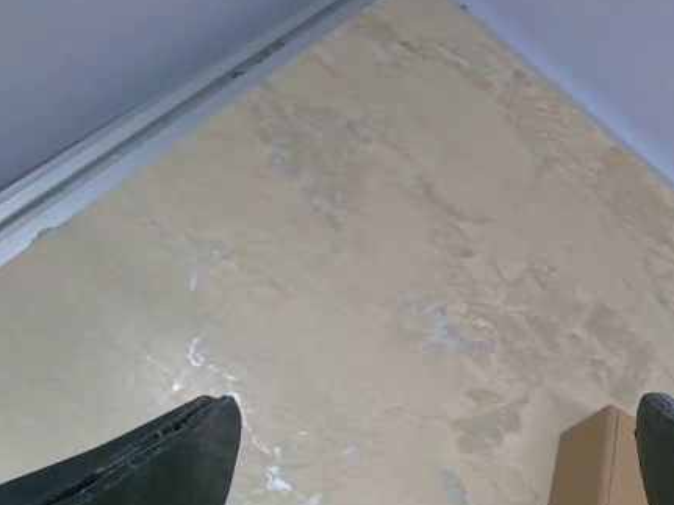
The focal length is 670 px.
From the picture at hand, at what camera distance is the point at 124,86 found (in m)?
0.500

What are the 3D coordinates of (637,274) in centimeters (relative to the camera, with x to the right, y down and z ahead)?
(27.7, 1.9, 58.3)

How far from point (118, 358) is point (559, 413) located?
0.976 feet

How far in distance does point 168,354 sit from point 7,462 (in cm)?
9.3

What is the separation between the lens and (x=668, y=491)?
0.372 ft

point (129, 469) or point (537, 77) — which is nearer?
point (129, 469)

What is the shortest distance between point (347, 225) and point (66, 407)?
0.711 feet

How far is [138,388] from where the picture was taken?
39.1 centimetres

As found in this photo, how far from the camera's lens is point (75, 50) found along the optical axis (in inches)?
17.18

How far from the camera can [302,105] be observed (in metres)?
0.548

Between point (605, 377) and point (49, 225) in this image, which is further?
point (605, 377)

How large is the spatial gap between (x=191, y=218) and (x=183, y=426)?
1.129ft

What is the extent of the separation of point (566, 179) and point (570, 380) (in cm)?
21.5

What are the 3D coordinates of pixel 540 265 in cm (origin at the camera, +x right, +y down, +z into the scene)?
(17.1, 1.0, 54.6)

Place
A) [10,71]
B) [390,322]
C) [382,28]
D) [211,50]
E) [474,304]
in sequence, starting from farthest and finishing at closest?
[382,28], [211,50], [474,304], [390,322], [10,71]

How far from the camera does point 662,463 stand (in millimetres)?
118

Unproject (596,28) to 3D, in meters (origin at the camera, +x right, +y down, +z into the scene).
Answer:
(0.266, -0.231, 0.668)

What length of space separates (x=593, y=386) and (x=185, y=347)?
0.302 meters

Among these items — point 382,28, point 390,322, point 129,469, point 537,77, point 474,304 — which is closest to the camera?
point 129,469

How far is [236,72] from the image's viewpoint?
0.561 m

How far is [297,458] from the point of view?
0.396m

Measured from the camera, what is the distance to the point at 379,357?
1.473 feet

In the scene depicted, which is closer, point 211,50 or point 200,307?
point 200,307
